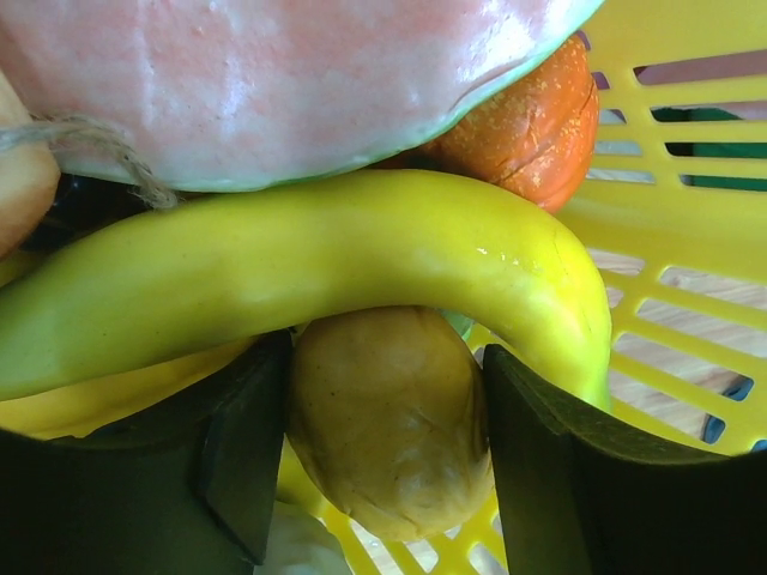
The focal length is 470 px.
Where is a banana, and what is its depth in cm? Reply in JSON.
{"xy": [360, 264], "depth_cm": 9.5}
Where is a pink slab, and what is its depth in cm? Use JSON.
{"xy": [300, 84], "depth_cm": 7.3}
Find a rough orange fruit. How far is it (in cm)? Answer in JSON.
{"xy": [533, 120], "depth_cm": 11.4}
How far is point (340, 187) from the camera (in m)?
0.095
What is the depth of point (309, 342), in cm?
11.3
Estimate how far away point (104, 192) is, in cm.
8.3
